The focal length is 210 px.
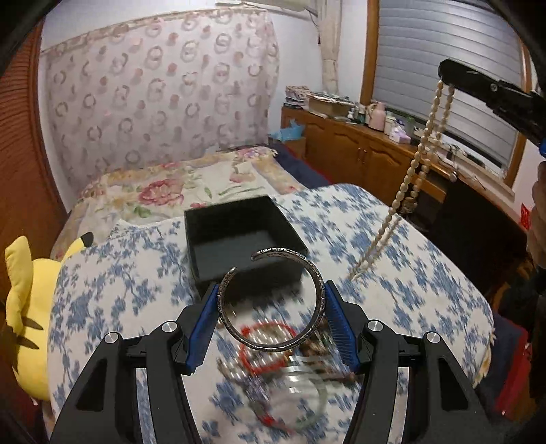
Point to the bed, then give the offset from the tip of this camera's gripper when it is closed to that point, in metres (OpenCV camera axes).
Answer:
[177,191], offset (-0.477, -0.240, 0.838)

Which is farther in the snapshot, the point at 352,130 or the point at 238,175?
the point at 352,130

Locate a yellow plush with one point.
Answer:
[24,307]

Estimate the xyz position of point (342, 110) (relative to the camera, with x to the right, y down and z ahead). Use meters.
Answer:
(0.604, -1.061, 1.528)

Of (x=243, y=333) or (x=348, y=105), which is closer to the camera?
(x=243, y=333)

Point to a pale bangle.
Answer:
[304,406]

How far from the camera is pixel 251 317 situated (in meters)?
0.23

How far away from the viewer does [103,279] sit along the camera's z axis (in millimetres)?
236

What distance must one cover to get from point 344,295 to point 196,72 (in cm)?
206.8

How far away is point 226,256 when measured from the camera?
295mm

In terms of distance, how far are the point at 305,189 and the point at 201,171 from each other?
1.996ft

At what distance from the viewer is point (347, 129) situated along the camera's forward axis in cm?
142.5

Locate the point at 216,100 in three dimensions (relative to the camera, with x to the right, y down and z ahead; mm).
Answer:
(-537, -1262, 1667)

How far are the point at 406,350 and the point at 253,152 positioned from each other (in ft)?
4.77

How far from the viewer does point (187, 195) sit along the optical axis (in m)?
0.95

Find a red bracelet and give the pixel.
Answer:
[270, 338]

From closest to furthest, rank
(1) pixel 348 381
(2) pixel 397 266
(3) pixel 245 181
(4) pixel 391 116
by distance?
(1) pixel 348 381 < (2) pixel 397 266 < (3) pixel 245 181 < (4) pixel 391 116

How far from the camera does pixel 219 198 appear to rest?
0.94m

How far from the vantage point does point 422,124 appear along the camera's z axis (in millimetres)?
1229

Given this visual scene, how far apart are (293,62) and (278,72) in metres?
0.25

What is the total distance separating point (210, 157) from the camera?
129.7cm

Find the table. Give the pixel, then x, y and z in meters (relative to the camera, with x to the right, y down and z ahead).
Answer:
(427,273), at (0.262, 0.070, 0.282)

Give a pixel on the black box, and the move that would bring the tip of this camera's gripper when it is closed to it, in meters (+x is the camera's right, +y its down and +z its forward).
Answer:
(244,241), offset (-0.043, -0.021, 0.191)
